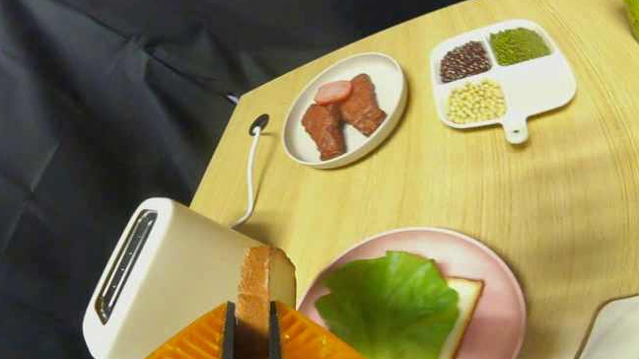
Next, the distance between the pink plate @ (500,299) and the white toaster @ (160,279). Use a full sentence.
A straight line from the pink plate @ (500,299) to the white toaster @ (160,279) would be 11.3 in long.

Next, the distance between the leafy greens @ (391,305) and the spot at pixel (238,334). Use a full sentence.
A straight line from the leafy greens @ (391,305) to the spot at pixel (238,334) would be 6.2 in long.

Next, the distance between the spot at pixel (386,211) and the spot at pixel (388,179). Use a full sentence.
A straight line from the spot at pixel (386,211) to the spot at pixel (388,179) would be 1.7 in long.

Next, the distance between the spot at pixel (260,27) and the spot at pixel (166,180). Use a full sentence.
A straight line from the spot at pixel (260,27) to the spot at pixel (166,180) would be 25.1 in long.

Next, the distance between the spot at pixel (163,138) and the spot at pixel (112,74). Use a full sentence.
A straight line from the spot at pixel (163,138) to the spot at pixel (112,74) would be 12.0 in long.

